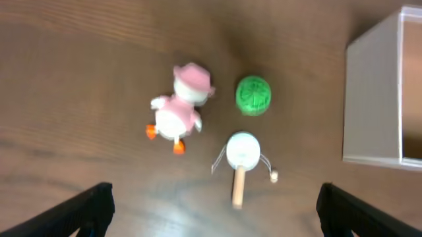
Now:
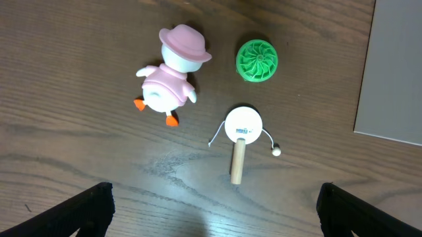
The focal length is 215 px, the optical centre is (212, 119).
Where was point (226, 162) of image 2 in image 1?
[227, 187]
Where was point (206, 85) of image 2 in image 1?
[210, 119]
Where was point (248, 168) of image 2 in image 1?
[248, 193]
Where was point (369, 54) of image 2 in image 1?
[348, 91]
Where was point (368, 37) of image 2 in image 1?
[344, 77]
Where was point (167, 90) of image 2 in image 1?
[176, 118]
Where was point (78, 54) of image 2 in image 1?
[99, 89]
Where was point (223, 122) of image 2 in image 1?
[225, 147]
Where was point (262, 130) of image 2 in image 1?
[261, 155]
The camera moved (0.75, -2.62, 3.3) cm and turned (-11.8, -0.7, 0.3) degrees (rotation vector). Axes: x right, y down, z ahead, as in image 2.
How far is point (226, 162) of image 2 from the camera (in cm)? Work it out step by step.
Match in image 1: (227, 187)
Lens distortion: small
Corrected for the turn = (227, 187) rotated by (11.8, 0.7, -0.3) degrees = (229, 141)
Disparity in y = 141 - 162 = -21 px
Pixels from centre = 141 - 119 = 22 px
Depth = (focal length · move down - pixels from centre · move ahead) / disparity = (215 · (-2.62) - 22 · 3.3) / (-21) = (-563.3 - 72.6) / (-21) = -635.9 / (-21) = 30.3 cm
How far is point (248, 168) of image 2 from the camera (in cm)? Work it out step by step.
Match in image 1: (248, 193)
Lens distortion: small
Corrected for the turn = (248, 193) rotated by (11.8, 0.7, -0.3) degrees = (249, 146)
Disparity in y = 146 - 168 = -22 px
Pixels from centre = 146 - 119 = 27 px
Depth = (focal length · move down - pixels from centre · move ahead) / disparity = (215 · (-2.62) - 27 · 3.3) / (-22) = (-563.3 - 89.1) / (-22) = -652.4 / (-22) = 29.7 cm
